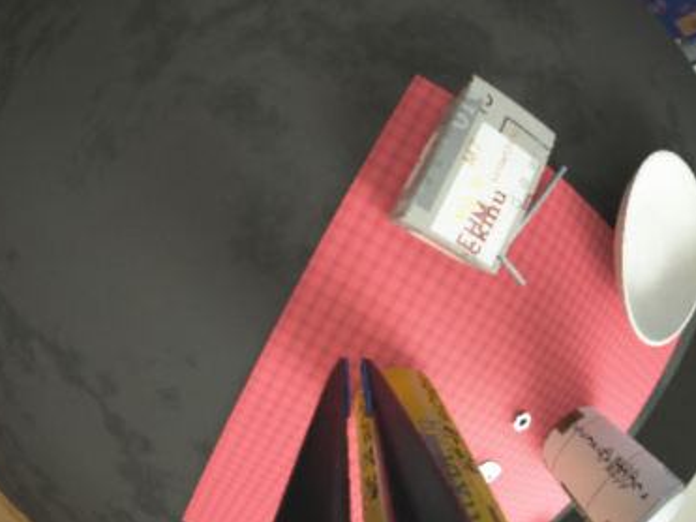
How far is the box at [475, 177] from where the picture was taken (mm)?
roughly 133 mm
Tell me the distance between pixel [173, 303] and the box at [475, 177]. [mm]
roughly 185 mm
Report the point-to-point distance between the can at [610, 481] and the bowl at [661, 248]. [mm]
roughly 191 mm
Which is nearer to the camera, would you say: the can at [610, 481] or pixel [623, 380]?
the can at [610, 481]
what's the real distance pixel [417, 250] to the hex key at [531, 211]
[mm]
roughly 79 mm
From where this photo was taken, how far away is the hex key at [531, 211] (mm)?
roughly 174 mm
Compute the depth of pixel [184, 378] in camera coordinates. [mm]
roughly 186 mm
